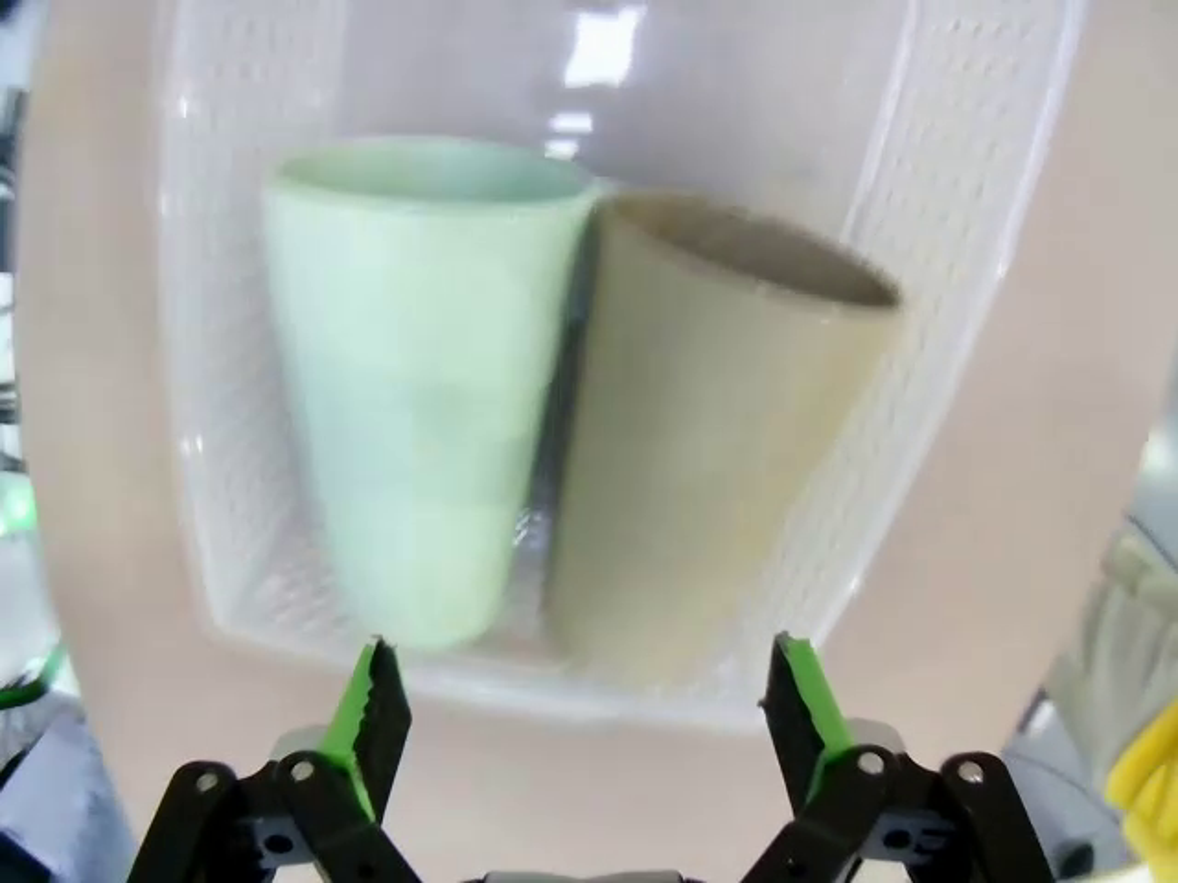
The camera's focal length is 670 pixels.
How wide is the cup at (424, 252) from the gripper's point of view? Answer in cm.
7.2
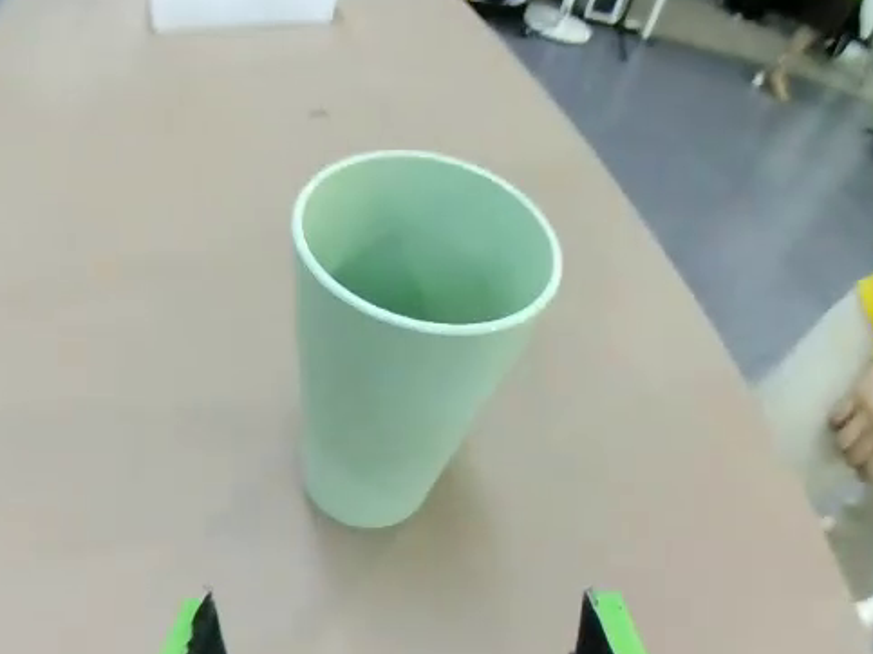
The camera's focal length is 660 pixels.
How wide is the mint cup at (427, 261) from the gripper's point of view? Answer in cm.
7.8
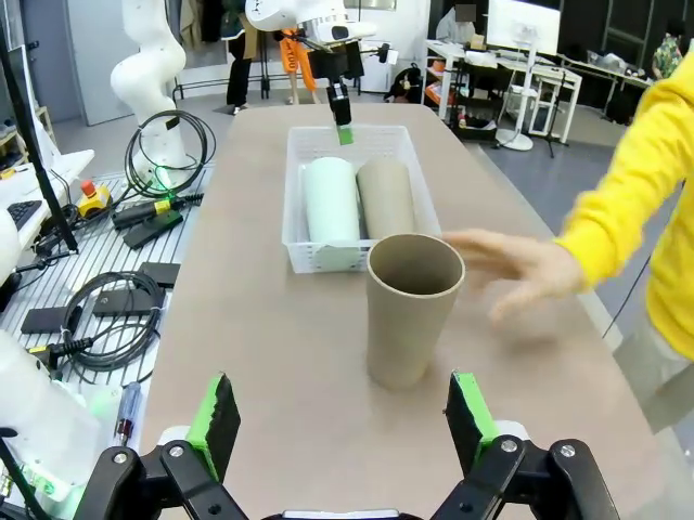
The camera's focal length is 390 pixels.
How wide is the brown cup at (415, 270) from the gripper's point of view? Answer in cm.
7.3
